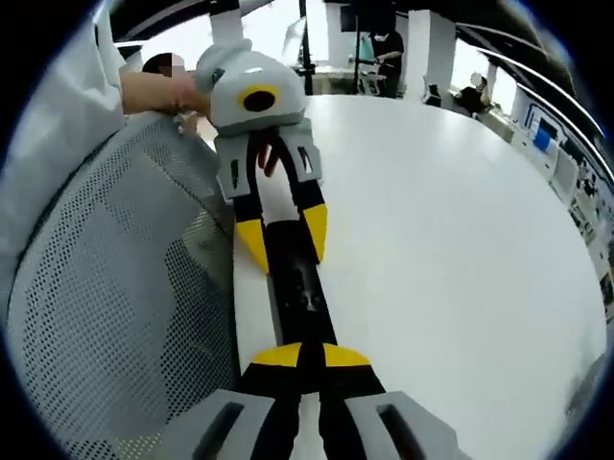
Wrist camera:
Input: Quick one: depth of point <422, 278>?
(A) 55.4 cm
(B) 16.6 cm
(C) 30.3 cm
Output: (B)
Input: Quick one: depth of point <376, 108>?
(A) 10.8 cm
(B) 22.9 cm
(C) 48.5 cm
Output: (C)
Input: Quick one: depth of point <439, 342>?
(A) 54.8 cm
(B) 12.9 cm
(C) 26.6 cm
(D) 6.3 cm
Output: (B)
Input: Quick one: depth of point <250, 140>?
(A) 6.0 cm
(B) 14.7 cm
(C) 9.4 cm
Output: (B)
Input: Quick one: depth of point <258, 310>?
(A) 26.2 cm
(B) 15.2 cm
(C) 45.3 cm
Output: (B)
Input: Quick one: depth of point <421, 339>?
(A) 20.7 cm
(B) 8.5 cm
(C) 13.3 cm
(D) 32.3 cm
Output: (C)
